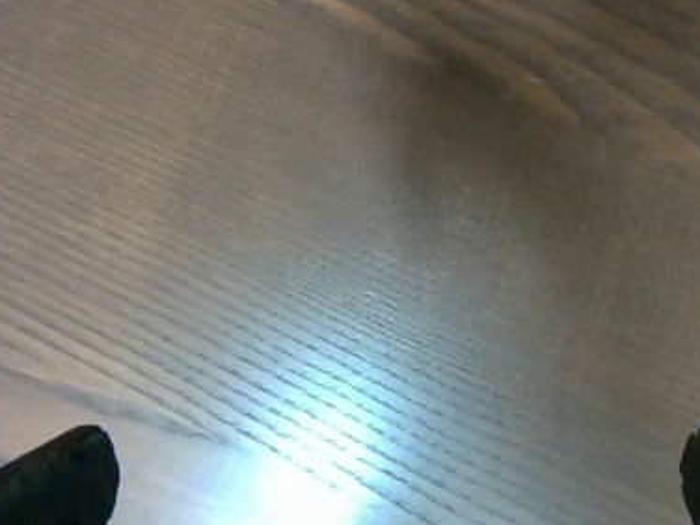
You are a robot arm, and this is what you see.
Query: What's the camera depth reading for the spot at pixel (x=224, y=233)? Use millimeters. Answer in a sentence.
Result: The spot at pixel (x=224, y=233) sits 263 mm from the camera.
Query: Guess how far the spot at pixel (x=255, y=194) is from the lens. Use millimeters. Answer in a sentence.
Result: The depth of the spot at pixel (x=255, y=194) is 260 mm.
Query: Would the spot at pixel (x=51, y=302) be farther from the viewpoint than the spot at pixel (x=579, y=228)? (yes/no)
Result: Yes
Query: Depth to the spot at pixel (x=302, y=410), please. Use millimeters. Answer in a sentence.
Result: The scene depth at the spot at pixel (x=302, y=410) is 262 mm.
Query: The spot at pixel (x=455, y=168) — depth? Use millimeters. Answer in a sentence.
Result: The spot at pixel (x=455, y=168) sits 246 mm from the camera.
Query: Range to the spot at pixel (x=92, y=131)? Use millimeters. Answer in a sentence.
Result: The spot at pixel (x=92, y=131) sits 269 mm from the camera.
